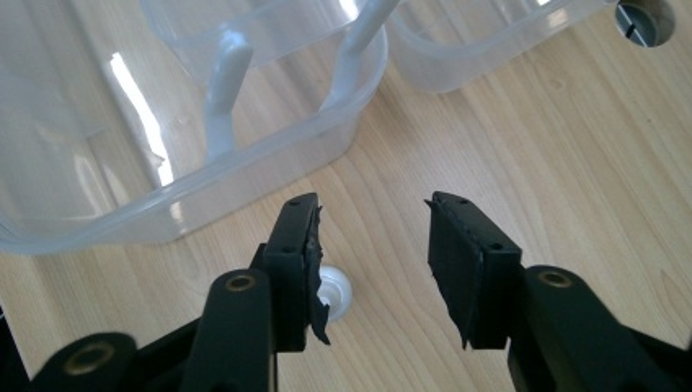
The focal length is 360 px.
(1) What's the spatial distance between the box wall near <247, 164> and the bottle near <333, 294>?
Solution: Roughly 4.4in
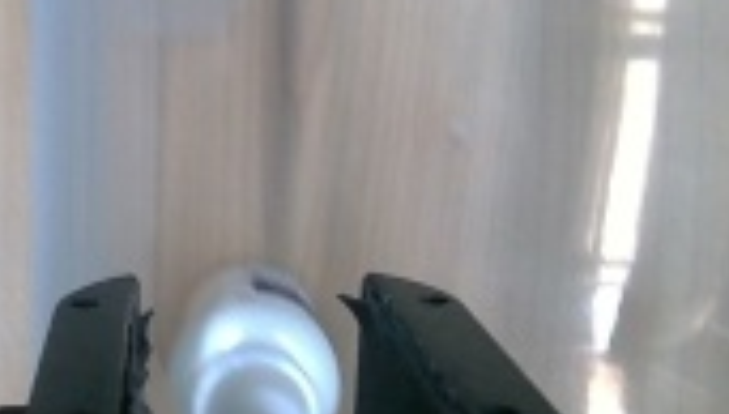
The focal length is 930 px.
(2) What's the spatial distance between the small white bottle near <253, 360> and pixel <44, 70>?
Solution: Roughly 3.6in
